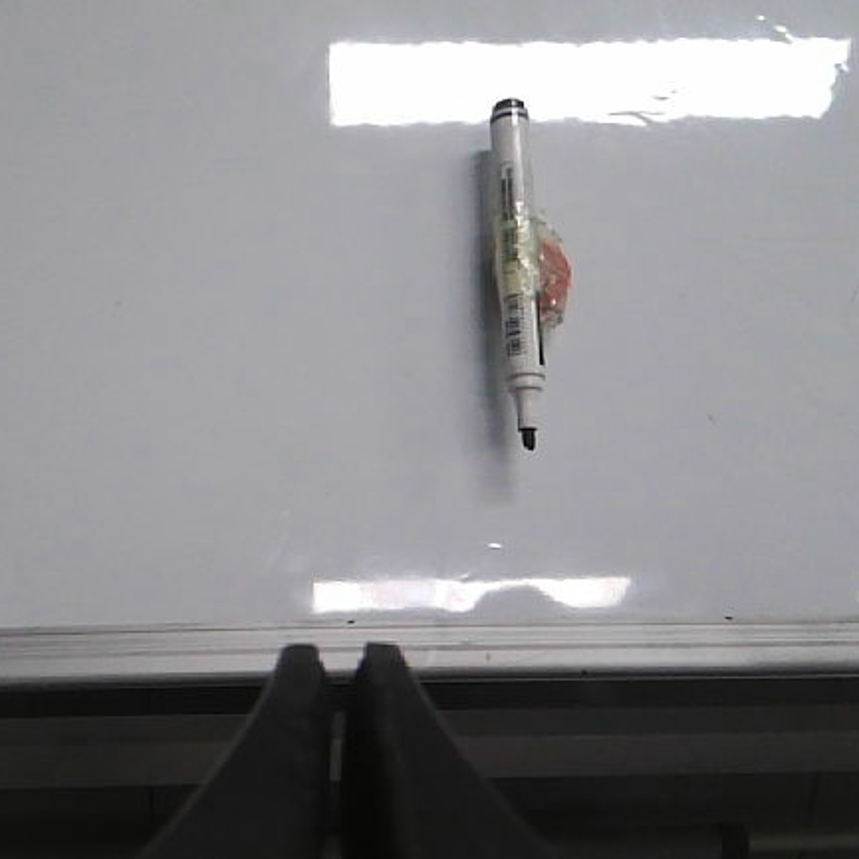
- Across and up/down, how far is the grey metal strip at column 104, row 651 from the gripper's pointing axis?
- left 3.1 in, down 4.5 in
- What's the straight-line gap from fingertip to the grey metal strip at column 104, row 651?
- 9.2 in
